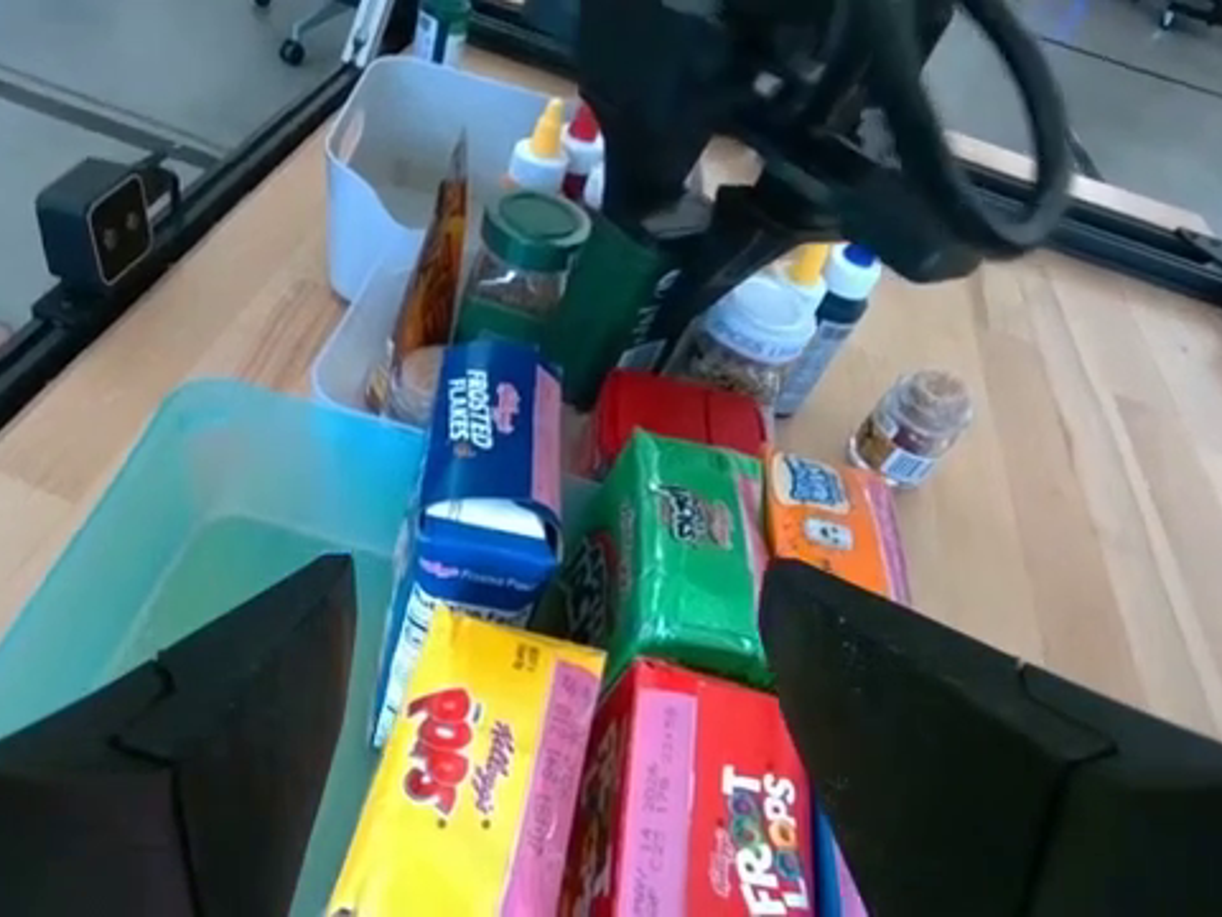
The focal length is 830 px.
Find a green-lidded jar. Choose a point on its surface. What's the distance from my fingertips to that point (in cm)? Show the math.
Where the fingertips would meet: at (571, 594), depth ≈ 10.9 cm
Green-lidded jar: at (535, 225), depth ≈ 33.3 cm
Ahead = object depth − fingertip depth = 33.3 − 10.9 = 22.4 cm
Right of the fingertips ≈ 0.8 cm
Down from the fingertips ≈ -11.0 cm
Straight-line distance = √(ahead² + right² + down²) = √(22.4² + 0.8² + (-11.0)²) = 25.0 cm
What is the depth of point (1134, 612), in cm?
41.7
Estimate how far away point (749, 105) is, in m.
0.248
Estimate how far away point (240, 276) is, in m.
0.446
